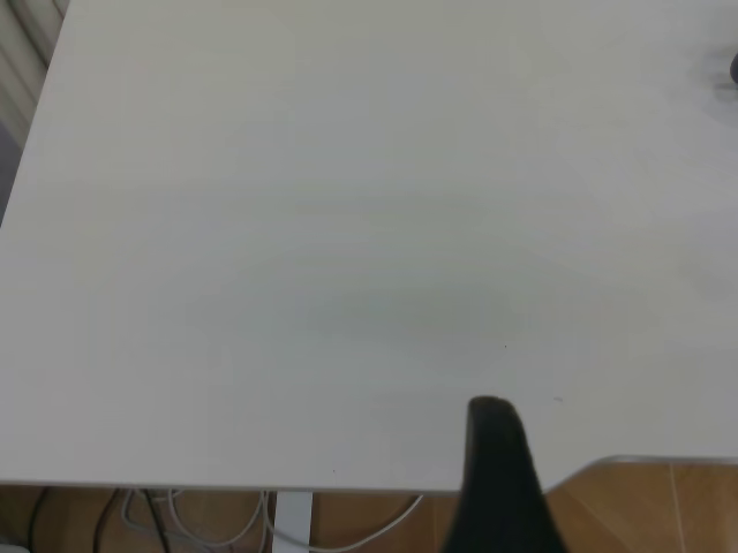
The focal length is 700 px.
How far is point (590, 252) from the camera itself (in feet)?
1.717

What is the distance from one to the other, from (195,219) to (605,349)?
0.321 m

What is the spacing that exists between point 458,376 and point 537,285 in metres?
0.091

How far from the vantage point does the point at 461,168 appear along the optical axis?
1.835 ft

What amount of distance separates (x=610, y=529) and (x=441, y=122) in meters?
1.206

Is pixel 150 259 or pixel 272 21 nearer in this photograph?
pixel 150 259

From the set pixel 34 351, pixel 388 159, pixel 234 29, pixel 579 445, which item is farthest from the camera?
pixel 234 29

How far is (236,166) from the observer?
0.571 meters

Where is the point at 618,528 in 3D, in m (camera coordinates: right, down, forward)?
(0.507, 0.513, 1.498)

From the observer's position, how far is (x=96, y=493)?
65.42 inches

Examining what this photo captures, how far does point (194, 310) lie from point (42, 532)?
1392 mm

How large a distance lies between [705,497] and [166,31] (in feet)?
4.659

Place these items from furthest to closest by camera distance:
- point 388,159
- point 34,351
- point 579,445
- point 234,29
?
point 234,29 > point 388,159 > point 34,351 > point 579,445

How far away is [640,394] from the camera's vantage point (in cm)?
47.7

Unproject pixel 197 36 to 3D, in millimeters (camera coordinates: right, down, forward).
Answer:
(-159, -221, 630)

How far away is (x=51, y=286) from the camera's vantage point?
0.533 meters

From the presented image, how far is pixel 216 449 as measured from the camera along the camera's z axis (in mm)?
476

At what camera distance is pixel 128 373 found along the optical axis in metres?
0.501

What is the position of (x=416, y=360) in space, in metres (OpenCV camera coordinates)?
(0.028, 0.053, 0.495)

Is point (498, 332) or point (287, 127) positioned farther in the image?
point (287, 127)

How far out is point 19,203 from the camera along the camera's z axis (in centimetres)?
56.6

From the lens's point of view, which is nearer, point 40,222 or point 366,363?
point 366,363

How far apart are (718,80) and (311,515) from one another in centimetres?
136.8
